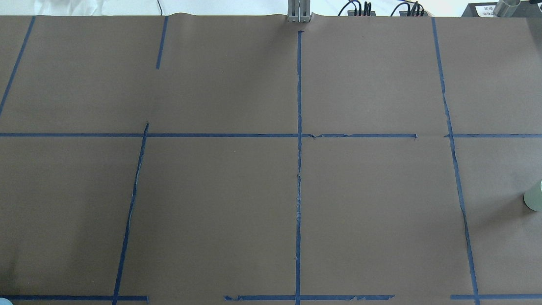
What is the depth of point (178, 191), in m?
0.84
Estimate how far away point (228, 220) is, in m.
0.82
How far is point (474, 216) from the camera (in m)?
0.82
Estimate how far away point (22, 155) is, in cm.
86.6
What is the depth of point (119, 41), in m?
1.00
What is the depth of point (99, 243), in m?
0.79
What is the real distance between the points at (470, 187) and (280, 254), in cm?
49.5
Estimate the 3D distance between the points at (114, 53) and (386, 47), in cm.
78.4
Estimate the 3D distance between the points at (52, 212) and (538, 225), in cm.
116.2
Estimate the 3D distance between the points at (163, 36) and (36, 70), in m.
0.36
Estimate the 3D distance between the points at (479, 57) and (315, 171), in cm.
59.4
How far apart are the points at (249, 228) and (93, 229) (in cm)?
36.3
